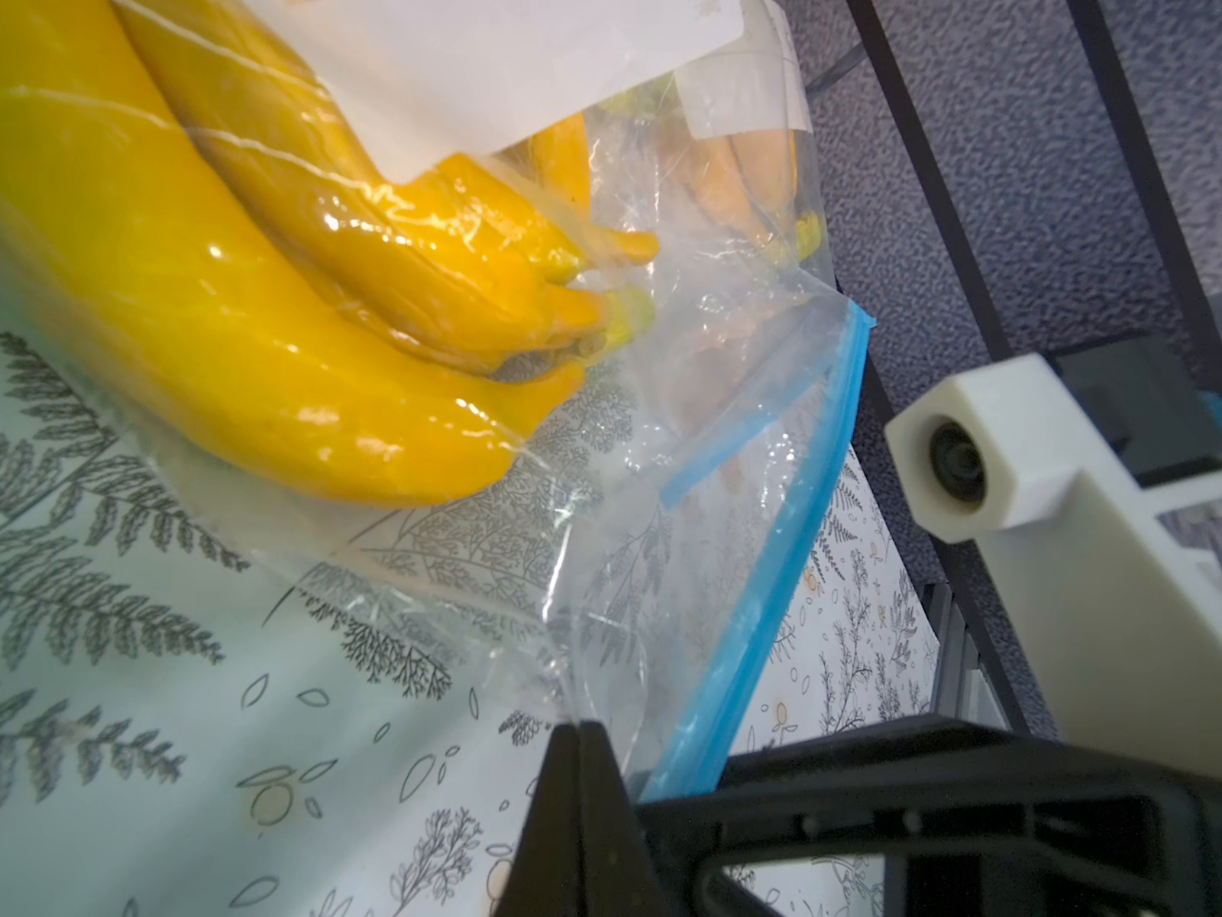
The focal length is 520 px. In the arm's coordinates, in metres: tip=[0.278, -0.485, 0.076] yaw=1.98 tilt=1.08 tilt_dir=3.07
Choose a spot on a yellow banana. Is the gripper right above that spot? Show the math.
Yellow banana: pixel (30, 116)
Spot straight below the gripper: (432, 735)
Offset right in the picture: about -0.098 m
Offset up in the picture: about 0.078 m
Picture right, in the arm's axes = (cos(yaw), sin(yaw)) = (cos(1.98), sin(1.98)) = (-0.398, 0.917)
Picture up, in the arm's axes = (-sin(yaw), cos(yaw)) = (-0.917, -0.398)
Move = offset right * picture right + offset up * picture up = -0.098 * (-0.398, 0.917) + 0.078 * (-0.917, -0.398) = (-0.033, -0.121) m
Goal = tip + move = (0.278, -0.485) + (-0.033, -0.121) = (0.245, -0.606) m
Length of the move = sqrt((-0.033)^2 + (-0.121)^2) = 0.125 m
Lined up (within 0.02 m)? 0.125 >= 0.02, so no
